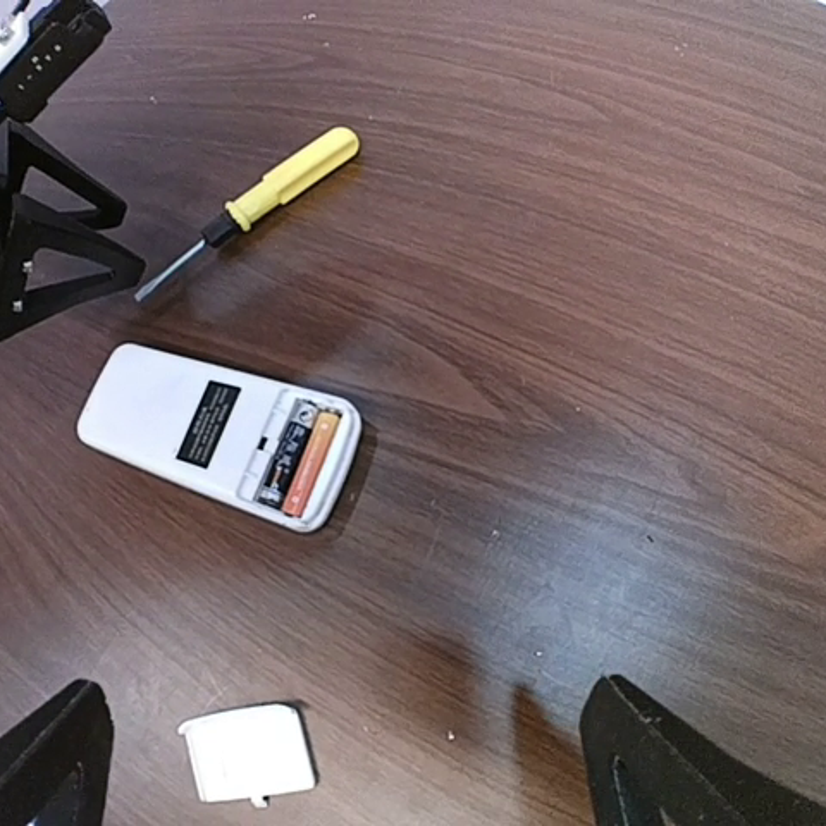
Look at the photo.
Q1. whats the distance to the small white square cover seen at 248,752 from the gripper fingers
a. 13.1 centimeters b. 19.6 centimeters
A1. a

Q2. How far do I shift left or right to line up with the screwdriver seen at 286,181?
a. right: 3.0 centimeters b. left: 3.0 centimeters
A2. b

Q3. Camera distance of the screwdriver seen at 286,181?
a. 15.3 centimeters b. 29.0 centimeters
A3. b

